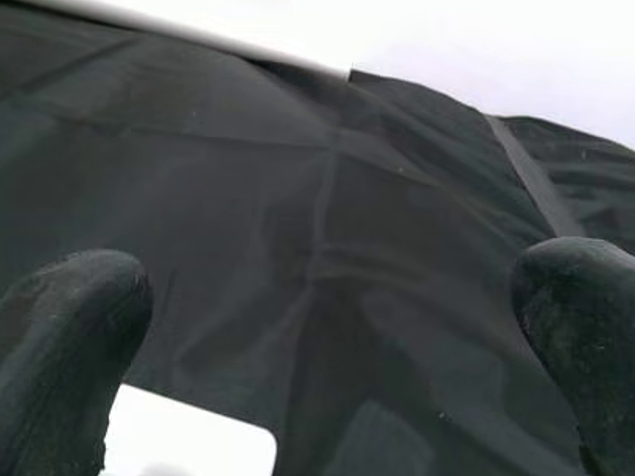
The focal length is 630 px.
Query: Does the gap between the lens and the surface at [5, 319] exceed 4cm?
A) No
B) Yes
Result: B
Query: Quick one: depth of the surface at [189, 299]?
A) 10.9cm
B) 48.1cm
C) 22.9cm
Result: C
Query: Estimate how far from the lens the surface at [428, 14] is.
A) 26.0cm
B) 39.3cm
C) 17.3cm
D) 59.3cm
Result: D
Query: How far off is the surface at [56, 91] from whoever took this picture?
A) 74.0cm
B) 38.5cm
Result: B
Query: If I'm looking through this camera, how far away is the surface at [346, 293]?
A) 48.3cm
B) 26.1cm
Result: B
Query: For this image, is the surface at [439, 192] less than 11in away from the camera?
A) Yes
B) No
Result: B
